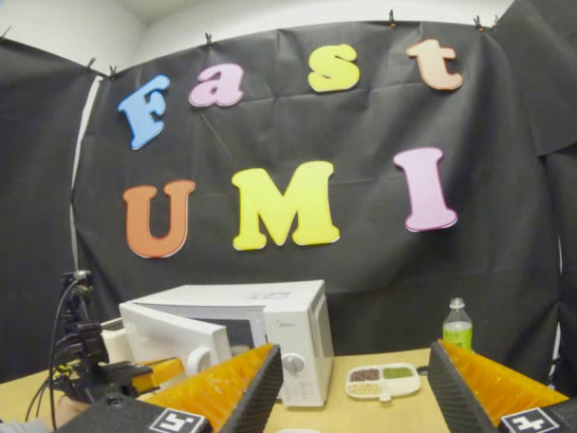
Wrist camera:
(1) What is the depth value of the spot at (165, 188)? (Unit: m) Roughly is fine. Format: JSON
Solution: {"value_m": 1.01}
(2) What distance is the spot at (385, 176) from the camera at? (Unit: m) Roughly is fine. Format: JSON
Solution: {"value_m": 0.88}
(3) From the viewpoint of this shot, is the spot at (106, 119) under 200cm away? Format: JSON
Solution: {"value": true}
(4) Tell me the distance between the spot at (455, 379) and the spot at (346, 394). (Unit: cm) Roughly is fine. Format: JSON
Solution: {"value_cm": 56}
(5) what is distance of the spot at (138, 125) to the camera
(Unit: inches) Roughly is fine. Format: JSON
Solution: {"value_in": 41}
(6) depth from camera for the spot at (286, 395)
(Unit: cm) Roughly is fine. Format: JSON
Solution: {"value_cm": 48}
